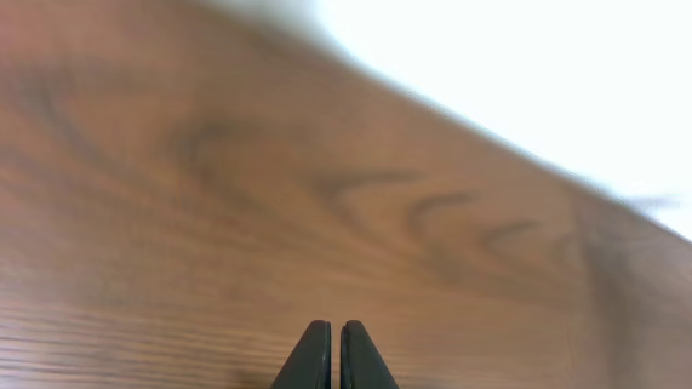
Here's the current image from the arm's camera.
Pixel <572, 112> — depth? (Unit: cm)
Somewhere near 37.2cm.
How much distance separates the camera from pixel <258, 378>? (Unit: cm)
27.9cm or so.
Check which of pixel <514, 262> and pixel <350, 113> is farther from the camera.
I'd go with pixel <514, 262>.
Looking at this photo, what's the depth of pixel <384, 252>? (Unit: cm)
It's roughly 34.5cm from the lens.
